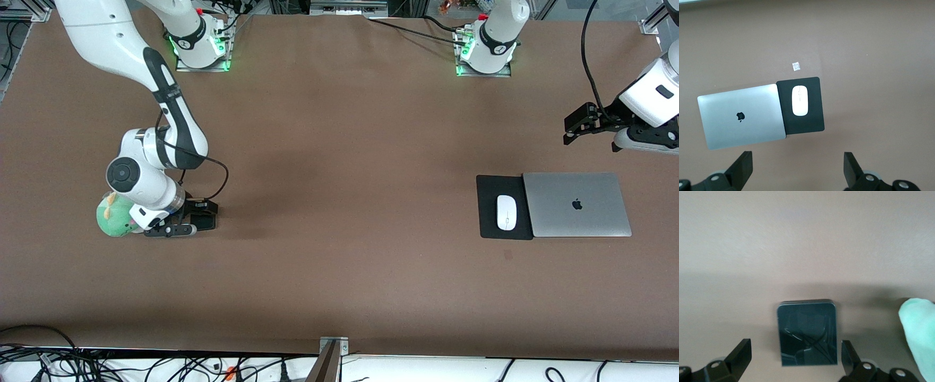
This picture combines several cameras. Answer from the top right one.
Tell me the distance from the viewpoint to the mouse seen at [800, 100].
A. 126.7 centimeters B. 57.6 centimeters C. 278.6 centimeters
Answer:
B. 57.6 centimeters
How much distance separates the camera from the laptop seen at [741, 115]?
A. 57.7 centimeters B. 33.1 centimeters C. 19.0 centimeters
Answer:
A. 57.7 centimeters
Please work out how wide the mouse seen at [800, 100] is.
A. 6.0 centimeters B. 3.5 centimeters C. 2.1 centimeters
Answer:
A. 6.0 centimeters
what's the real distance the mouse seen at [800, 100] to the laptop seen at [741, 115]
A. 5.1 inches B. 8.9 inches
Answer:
B. 8.9 inches
